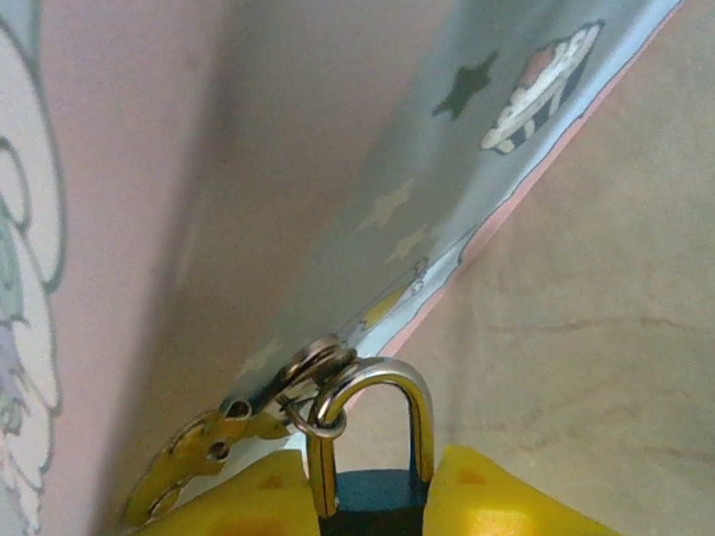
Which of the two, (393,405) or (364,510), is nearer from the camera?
(364,510)

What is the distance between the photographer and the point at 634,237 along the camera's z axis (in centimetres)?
8.2

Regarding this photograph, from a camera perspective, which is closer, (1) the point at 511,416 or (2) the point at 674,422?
(2) the point at 674,422

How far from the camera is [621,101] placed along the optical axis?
78 mm

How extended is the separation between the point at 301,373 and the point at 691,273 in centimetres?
6.1

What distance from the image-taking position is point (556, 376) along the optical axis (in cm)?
9.7

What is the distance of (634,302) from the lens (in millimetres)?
84

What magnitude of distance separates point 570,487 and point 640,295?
0.141 feet

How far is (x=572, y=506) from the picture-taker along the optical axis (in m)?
0.102

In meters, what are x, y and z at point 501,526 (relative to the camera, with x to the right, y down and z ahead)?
(0.020, 0.035, 0.069)

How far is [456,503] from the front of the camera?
0.071 meters

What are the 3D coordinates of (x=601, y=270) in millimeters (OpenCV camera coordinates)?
(41, 0, 87)

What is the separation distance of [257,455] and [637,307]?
6.7 centimetres

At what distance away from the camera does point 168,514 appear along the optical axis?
0.070 meters

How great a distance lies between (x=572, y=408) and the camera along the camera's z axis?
0.316 ft

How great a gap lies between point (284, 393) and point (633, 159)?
64mm

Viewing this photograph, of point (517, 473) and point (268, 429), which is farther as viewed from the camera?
point (517, 473)

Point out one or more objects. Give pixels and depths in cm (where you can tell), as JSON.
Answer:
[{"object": "cartoon-printed tin box", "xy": [276, 168]}, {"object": "silver shackle", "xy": [381, 373], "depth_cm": 7.9}]
